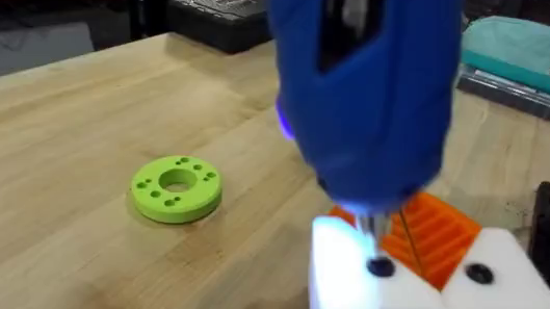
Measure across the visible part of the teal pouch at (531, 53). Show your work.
Physical size ≈ 10.9 cm
Edge pixels: (522, 83), (540, 24)
Size in the image = √((540 - 522)² + (83 - 24)²) = 62 px
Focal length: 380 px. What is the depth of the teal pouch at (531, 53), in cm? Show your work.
Depth = focal length × physical size / size in the image = 380 × 10.9 / 62 = 66.8 cm
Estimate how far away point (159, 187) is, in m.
0.38
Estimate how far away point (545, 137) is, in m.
0.63
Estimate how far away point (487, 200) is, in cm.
47.4
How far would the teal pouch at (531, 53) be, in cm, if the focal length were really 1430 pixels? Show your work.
Depth = focal length × physical size / size in the image = 1430 × 10.9 / 62 = 251.4 cm
